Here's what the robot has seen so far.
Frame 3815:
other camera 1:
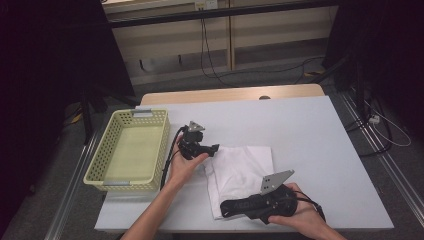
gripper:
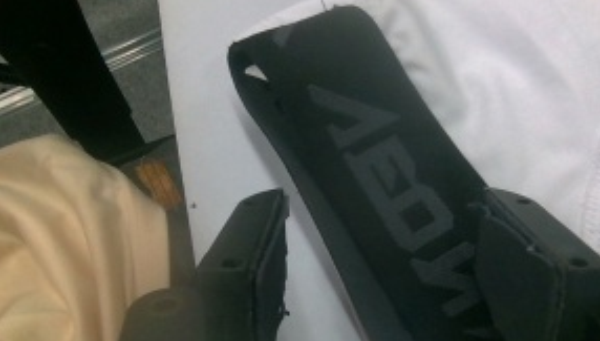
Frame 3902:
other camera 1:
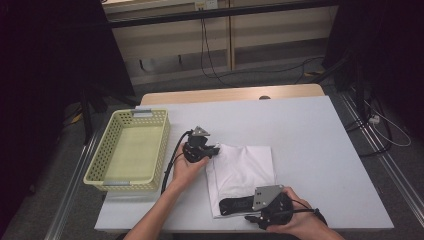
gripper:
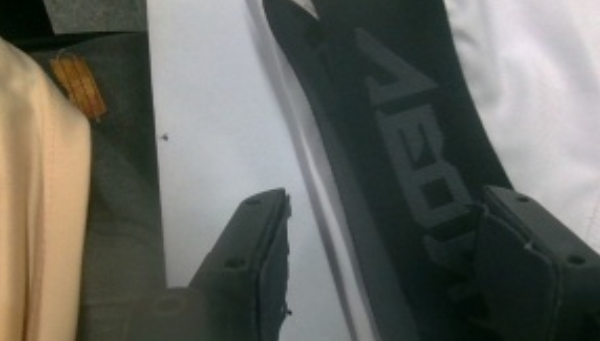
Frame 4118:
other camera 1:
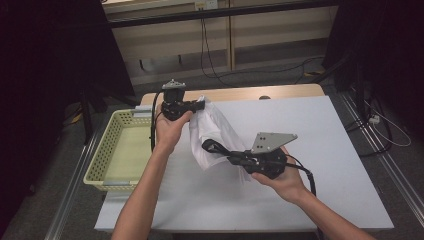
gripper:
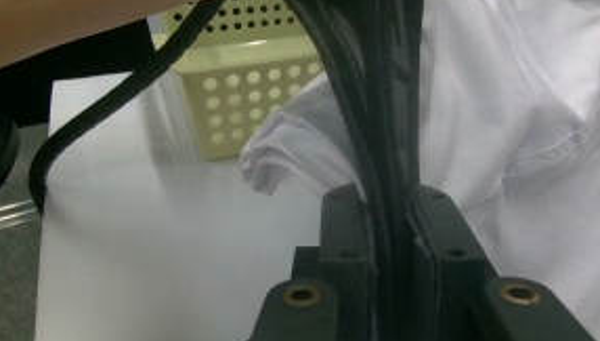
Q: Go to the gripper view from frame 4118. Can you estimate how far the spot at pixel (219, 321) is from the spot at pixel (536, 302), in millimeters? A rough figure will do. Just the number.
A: 221
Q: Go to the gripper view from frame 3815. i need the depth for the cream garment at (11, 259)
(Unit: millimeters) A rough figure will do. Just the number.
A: 255
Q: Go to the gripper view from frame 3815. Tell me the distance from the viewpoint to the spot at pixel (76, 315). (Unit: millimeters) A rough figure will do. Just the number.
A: 215
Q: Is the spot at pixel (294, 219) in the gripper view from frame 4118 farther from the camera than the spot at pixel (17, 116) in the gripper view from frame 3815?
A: no
